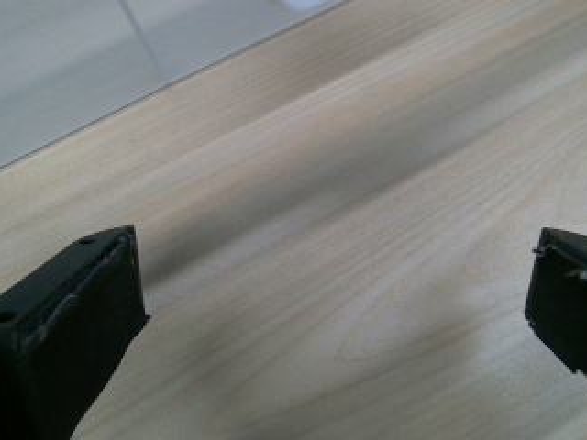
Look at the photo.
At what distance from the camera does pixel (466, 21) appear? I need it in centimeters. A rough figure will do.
Around 15 centimeters
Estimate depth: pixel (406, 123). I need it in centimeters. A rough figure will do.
Around 14 centimeters
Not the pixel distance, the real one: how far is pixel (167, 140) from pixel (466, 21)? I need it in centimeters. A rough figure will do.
Around 12 centimeters
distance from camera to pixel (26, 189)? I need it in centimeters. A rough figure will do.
Around 13 centimeters
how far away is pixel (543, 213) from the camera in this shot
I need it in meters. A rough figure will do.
Around 0.13 meters
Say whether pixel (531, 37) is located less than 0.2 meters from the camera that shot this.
Yes
